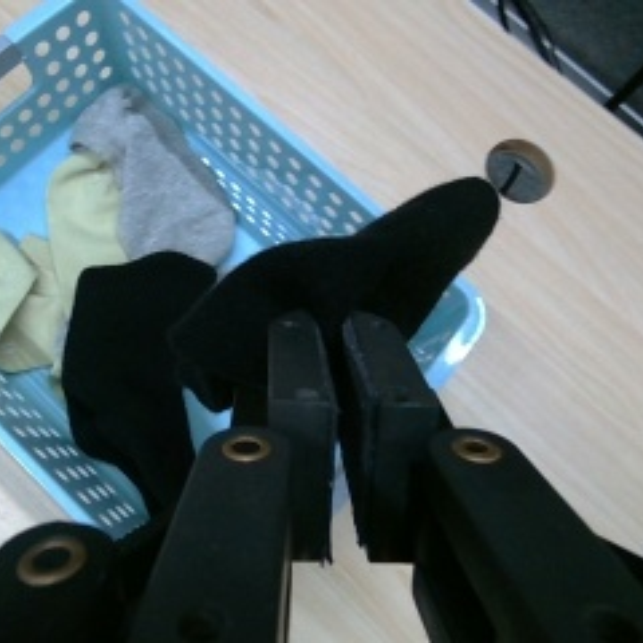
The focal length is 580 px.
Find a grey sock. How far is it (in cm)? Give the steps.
Pixel: (178, 218)
Opposite edges: (102, 94), (192, 255)
Apparent size = sqrt((192 - 102)^2 + (255 - 94)^2) = 184 px
Physical size ≈ 12.3 cm
Distance from the camera = focal length * physical size / apparent size = 580 * 12.3 / 184 = 38.8 cm
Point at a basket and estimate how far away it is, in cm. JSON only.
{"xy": [87, 46], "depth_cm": 35.5}
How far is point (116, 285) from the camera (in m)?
0.33
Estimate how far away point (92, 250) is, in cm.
36.9
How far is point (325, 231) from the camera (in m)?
0.36
